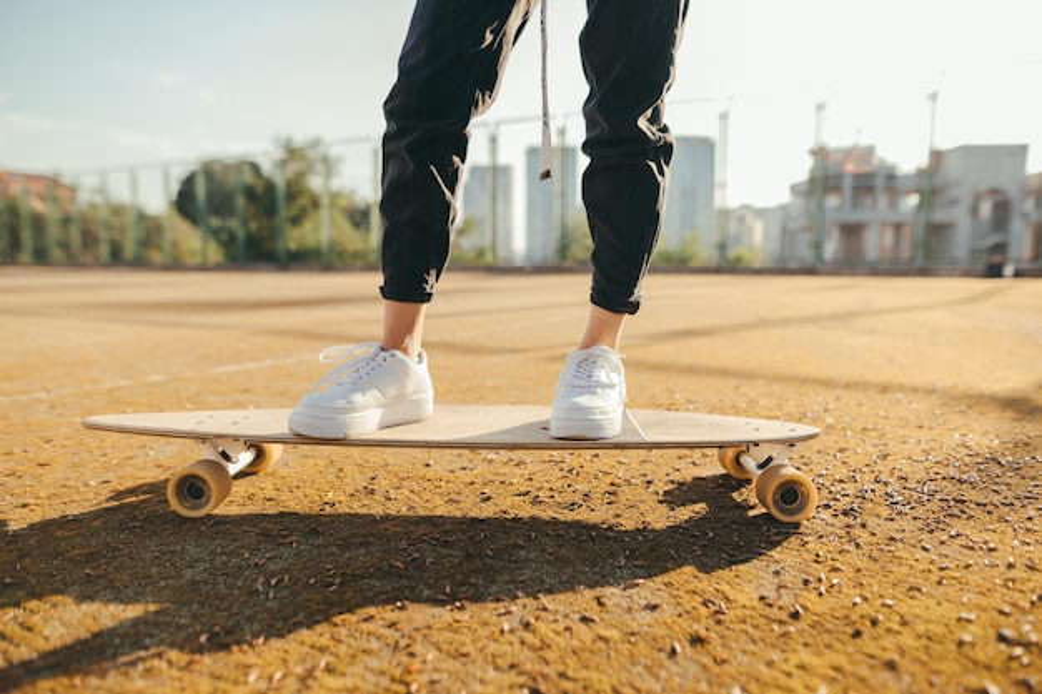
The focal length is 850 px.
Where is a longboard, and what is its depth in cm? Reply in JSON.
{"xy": [473, 430], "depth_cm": 122.7}
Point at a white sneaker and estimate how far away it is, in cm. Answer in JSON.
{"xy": [365, 393], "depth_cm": 123.9}
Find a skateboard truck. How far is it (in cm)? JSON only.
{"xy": [217, 473], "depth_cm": 118.1}
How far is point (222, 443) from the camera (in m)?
1.228
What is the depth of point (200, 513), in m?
1.172
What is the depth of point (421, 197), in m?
1.322
